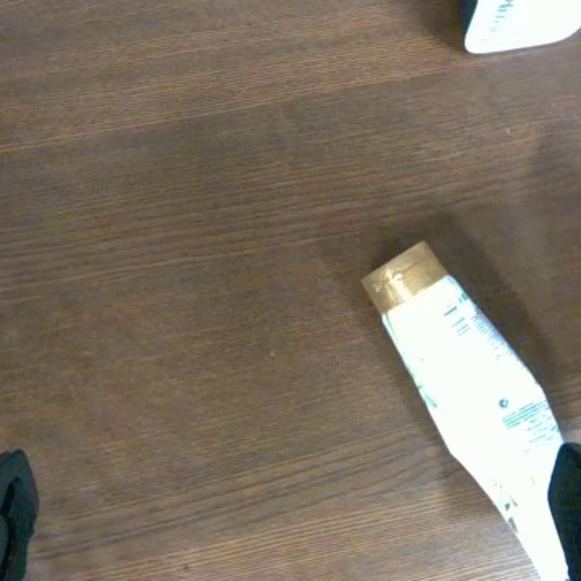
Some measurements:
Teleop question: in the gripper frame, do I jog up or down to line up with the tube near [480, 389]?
Down.

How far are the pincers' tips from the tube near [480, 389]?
About 23.8 cm.

